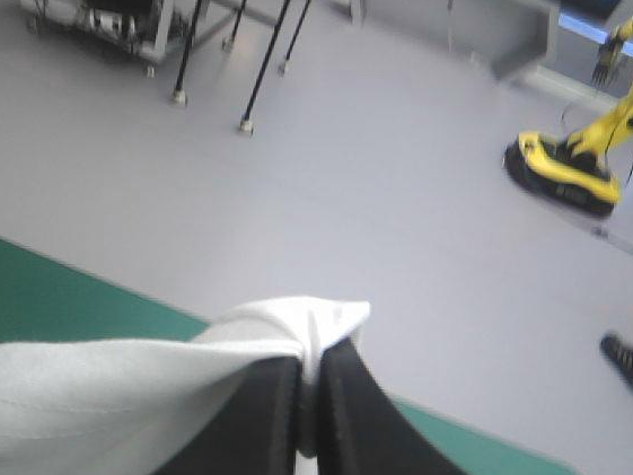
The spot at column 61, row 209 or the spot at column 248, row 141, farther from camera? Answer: spot at column 248, row 141
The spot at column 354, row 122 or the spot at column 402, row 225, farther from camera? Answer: spot at column 354, row 122
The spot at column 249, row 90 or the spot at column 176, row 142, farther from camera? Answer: spot at column 249, row 90
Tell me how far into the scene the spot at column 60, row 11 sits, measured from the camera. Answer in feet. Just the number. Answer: 8.8
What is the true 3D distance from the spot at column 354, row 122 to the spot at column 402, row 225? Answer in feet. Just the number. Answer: 2.8
